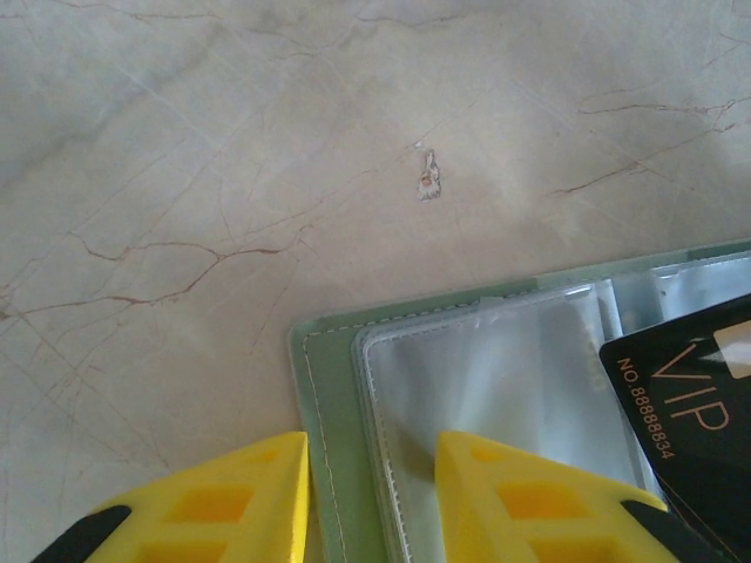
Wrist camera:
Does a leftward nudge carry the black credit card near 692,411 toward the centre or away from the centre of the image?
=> Toward the centre
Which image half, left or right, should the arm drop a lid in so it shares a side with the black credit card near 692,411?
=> Right
